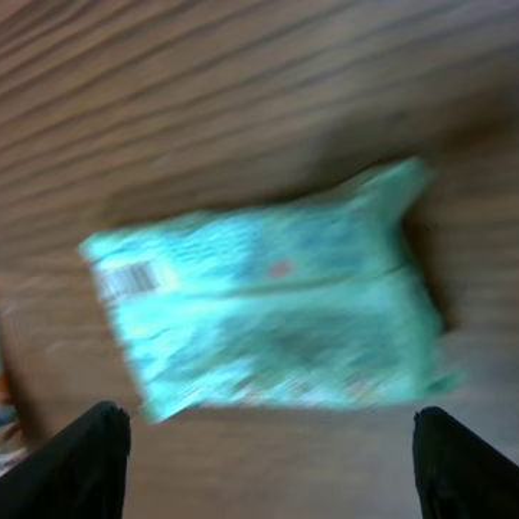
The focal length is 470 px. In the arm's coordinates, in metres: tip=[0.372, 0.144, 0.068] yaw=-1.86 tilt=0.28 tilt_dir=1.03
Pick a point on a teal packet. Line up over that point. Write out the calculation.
Teal packet: pixel (271, 310)
Going straight down, the gripper lands at: (326, 316)
Offset right in the image: about -0.018 m
Offset up in the image: about -0.001 m
Image right, in the arm's axes = (cos(yaw), sin(yaw)) = (cos(-1.86), sin(-1.86)) = (-0.285, -0.958)
Image up, in the arm's axes = (-sin(yaw), cos(yaw)) = (0.958, -0.285)
Move = offset right * image right + offset up * image up = -0.018 * (-0.285, -0.958) + (-0.001) * (0.958, -0.285) = (0.004, 0.018) m
Target = tip + move = (0.372, 0.144) + (0.004, 0.018) = (0.376, 0.162) m
Length of the move = sqrt(0.004^2 + 0.018^2) = 0.018 m
Lined up to begin with (within 0.02 m)? 0.018 < 0.02, so yes
